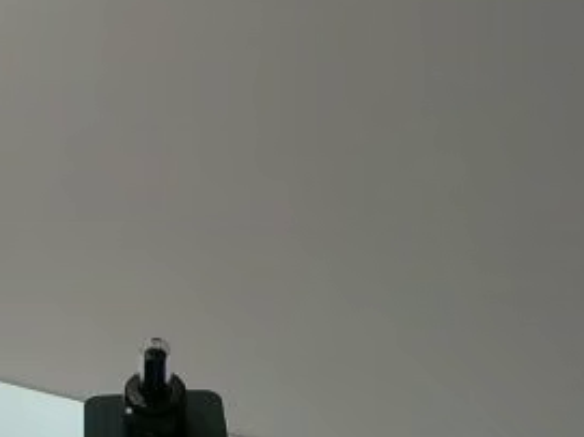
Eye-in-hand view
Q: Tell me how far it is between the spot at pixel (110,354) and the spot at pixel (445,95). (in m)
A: 0.373
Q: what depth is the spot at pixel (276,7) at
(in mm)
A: 432
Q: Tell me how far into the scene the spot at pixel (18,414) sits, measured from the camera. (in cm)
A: 70.7
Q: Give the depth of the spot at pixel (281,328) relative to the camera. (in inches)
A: 21.5
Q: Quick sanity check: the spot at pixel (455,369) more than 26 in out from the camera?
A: No
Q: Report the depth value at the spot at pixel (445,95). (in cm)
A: 40.9
